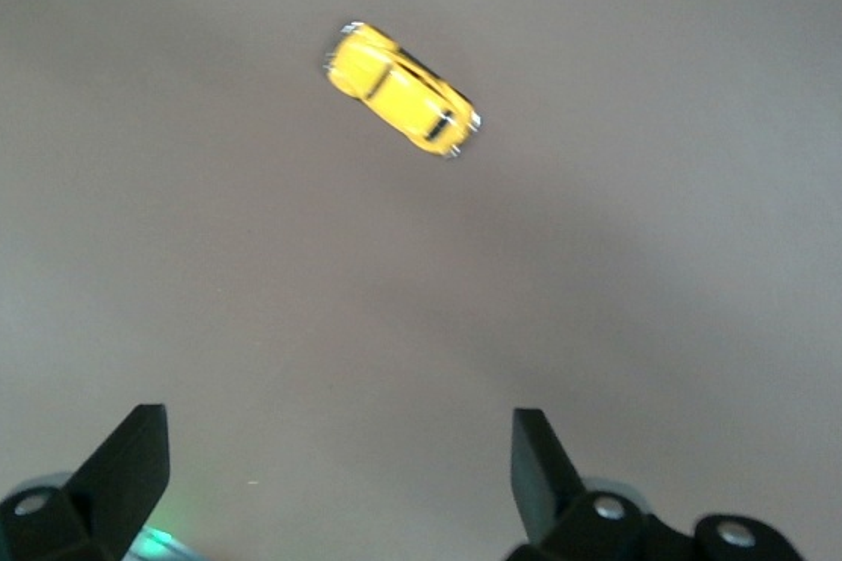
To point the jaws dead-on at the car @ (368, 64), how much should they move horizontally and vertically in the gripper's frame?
Go 3 millimeters to the right and 127 millimeters up.

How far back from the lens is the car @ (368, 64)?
Around 386 millimeters.

